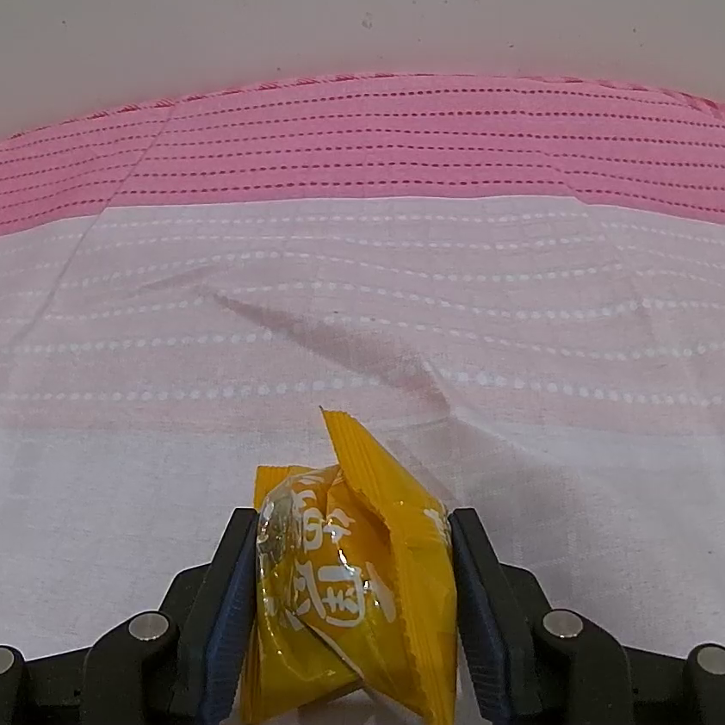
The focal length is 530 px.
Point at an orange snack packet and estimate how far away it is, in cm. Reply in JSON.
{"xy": [355, 560], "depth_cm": 8.6}
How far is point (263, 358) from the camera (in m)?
0.163
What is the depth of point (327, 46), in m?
0.291
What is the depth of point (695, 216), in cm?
21.4
